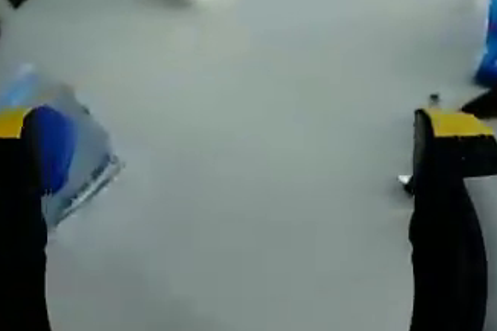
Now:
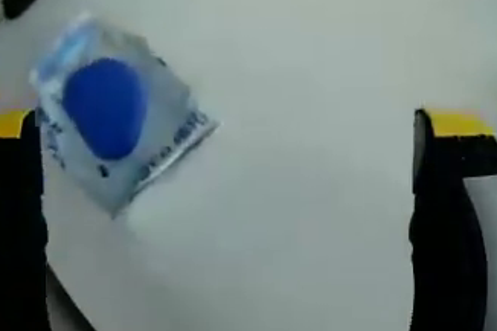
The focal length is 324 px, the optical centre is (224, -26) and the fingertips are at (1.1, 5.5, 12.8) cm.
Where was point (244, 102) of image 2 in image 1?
[152, 147]
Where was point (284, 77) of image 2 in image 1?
[186, 125]
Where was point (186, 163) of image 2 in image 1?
[100, 197]
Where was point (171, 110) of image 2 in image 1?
[92, 151]
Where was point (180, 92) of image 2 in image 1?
[100, 136]
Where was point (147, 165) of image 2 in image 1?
[70, 196]
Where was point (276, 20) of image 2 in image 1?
[185, 74]
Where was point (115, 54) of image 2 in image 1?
[51, 101]
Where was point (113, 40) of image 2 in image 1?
[51, 89]
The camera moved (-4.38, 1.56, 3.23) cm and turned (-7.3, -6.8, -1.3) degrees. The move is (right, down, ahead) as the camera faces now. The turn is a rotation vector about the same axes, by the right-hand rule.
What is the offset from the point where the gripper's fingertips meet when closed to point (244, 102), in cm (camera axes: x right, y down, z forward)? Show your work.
In image 1: (152, 147)
Lens distortion: too large to triangulate
Depth ≈ 20.5 cm
Right of the camera ≈ 1.4 cm
Down from the camera ≈ 8.6 cm
From the fingertips = (right, down, depth) − fingertips = (1.4, 8.6, 20.5) − (1.1, 5.5, 12.8) = (0.3, 3.1, 7.7) cm
Between the fingers? no
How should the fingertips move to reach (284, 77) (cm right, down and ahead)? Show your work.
In image 1: (186, 125)
Lens distortion: too large to triangulate
Depth ≈ 20.9 cm
Right of the camera ≈ 4.0 cm
Down from the camera ≈ 7.0 cm
From the fingertips = (right, down, depth) − fingertips = (4.0, 7.0, 20.9) − (1.1, 5.5, 12.8) = (2.9, 1.5, 8.1) cm
Between the fingers? no
